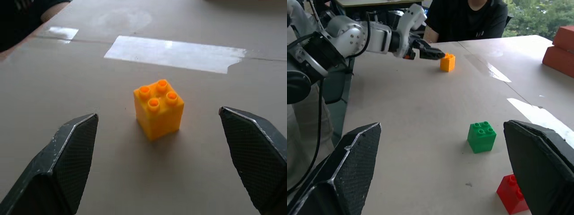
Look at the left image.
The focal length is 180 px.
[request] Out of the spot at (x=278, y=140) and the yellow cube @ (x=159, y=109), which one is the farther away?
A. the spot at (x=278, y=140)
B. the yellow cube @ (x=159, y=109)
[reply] B. the yellow cube @ (x=159, y=109)
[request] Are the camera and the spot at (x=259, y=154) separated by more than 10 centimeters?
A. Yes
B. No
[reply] B. No
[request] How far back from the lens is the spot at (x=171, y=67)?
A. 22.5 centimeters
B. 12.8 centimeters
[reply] A. 22.5 centimeters
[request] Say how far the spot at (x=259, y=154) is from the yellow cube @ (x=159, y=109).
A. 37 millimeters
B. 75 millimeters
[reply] B. 75 millimeters
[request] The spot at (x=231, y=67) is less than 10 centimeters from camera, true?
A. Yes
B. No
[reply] B. No
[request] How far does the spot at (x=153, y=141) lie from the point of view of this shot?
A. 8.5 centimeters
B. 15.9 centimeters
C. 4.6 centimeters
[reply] B. 15.9 centimeters
